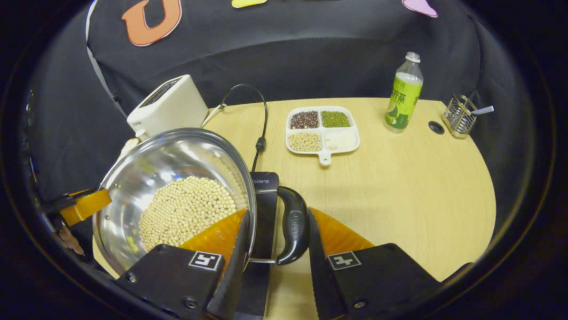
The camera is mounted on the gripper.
Does the green-labelled bottle have to shift right or left so it's in the horizontal middle of the photo?
Answer:
left
Is the white divided dish at pixel x=323, y=132 less than 5 in wide from edge to edge?
Answer:
no
